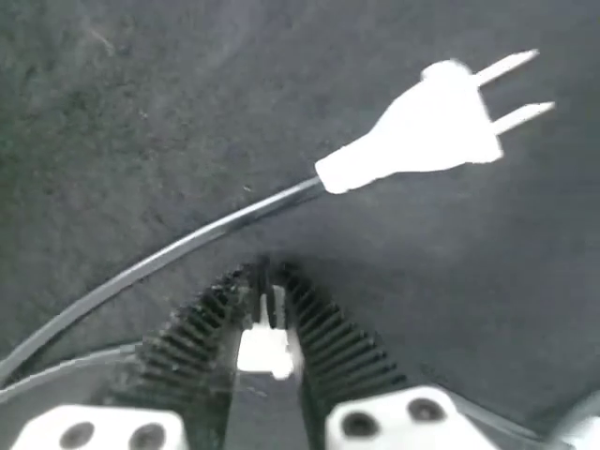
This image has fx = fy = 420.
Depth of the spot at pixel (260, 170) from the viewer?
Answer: approximately 0.121 m
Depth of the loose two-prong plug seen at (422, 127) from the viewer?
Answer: approximately 0.114 m
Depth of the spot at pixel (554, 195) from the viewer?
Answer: approximately 0.120 m
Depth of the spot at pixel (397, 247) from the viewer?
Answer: approximately 0.129 m
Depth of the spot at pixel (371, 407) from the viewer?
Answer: approximately 0.079 m
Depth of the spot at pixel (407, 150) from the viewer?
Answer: approximately 0.117 m
